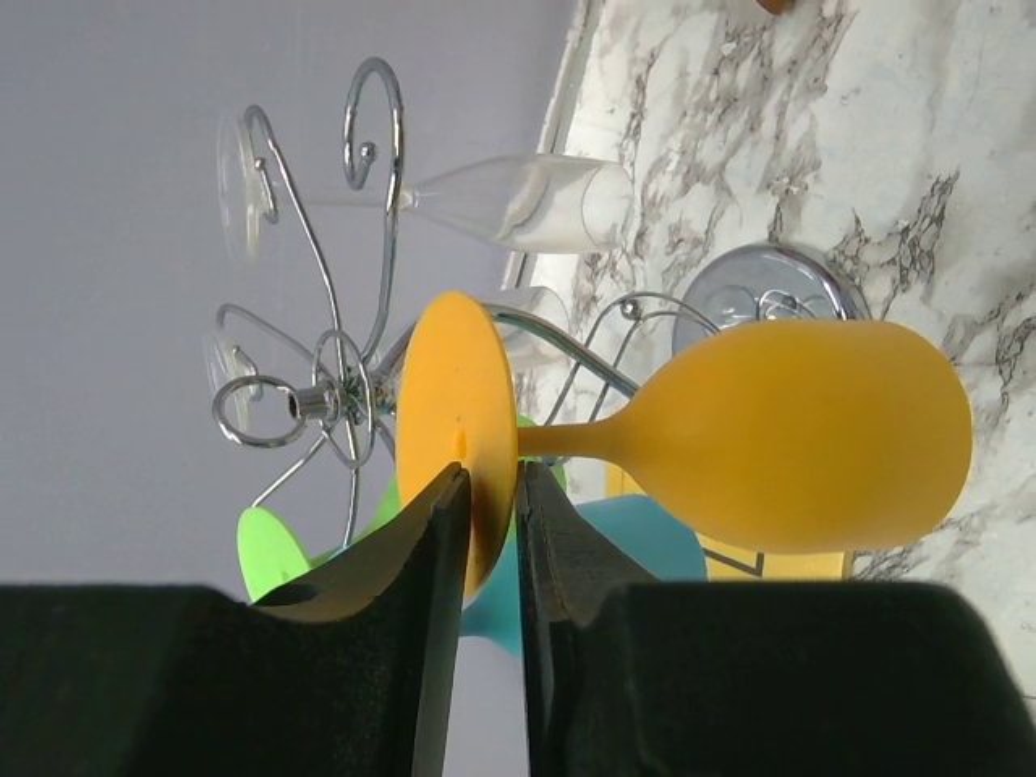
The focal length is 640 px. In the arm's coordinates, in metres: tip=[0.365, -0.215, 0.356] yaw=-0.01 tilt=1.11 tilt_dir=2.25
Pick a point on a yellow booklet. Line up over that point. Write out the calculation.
Yellow booklet: at (729, 562)
Going straight down, the gripper lands at: (493, 475)
Offset right in the picture ≈ -0.149 m (as if seen from straight overhead; perspective puts the point's pixel right of the landing spot)
Offset up in the picture ≈ -0.145 m
Picture right, in the arm's axes = (cos(yaw), sin(yaw)) = (cos(-0.01), sin(-0.01)) = (1.000, -0.010)
Picture up, in the arm's axes = (-sin(yaw), cos(yaw)) = (0.010, 1.000)
Move = offset right × picture right + offset up × picture up = -0.149 × (1.000, -0.010) + (-0.145) × (0.010, 1.000) = (-0.150, -0.144) m
Target = tip + move = (0.365, -0.215) + (-0.150, -0.144) = (0.215, -0.359) m
Length of the move = √((-0.150)² + (-0.144)²) = 0.208 m
Lined up already (within 0.02 m)? 0.208 ≥ 0.02, so no
